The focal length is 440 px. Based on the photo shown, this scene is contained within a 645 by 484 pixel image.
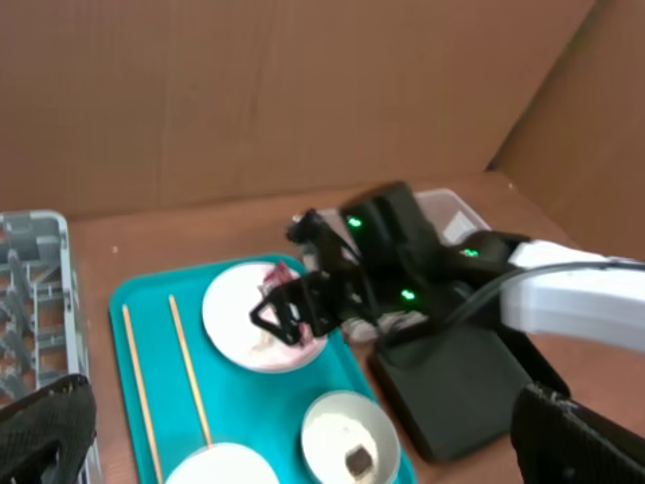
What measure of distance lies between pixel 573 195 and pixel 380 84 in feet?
1.785

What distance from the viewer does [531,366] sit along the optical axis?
70.3 centimetres

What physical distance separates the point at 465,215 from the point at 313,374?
1.354 feet

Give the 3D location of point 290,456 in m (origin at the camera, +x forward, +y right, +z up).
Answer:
(0.524, -0.039, -0.259)

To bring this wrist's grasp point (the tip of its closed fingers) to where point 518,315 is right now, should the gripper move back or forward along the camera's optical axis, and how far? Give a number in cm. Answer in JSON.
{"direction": "forward", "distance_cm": 25.2}

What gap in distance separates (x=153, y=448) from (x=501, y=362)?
535mm

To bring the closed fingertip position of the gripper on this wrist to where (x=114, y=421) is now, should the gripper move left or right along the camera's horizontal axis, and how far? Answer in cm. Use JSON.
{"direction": "left", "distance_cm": 23.8}

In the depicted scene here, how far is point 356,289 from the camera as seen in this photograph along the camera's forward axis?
1.441 ft

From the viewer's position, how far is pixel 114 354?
1.803 ft

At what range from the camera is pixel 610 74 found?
0.875 meters

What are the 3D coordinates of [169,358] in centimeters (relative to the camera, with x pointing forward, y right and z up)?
(56.5, -20.1, -15.3)

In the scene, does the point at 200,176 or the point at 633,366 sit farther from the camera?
the point at 633,366

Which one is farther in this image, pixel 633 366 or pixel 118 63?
pixel 633 366

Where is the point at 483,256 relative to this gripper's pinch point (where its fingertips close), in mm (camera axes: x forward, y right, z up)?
(273, 138, 22)

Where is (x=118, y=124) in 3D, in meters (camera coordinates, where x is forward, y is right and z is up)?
(0.602, -0.287, 0.166)

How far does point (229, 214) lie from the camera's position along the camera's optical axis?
0.783 meters

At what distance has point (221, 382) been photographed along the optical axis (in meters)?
0.562

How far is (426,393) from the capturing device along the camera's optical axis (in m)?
0.636

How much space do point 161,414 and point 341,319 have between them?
25.3cm

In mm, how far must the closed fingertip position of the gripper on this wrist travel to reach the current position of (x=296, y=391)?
516

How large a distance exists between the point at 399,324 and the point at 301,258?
0.197 m

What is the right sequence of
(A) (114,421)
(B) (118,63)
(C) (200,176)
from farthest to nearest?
1. (C) (200,176)
2. (B) (118,63)
3. (A) (114,421)

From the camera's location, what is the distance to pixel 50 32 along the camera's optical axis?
1.582ft

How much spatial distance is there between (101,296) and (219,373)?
0.202 metres

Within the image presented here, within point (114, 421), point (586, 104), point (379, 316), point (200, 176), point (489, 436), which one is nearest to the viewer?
point (379, 316)

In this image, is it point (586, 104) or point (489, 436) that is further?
point (586, 104)

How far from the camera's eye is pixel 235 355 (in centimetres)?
58.4
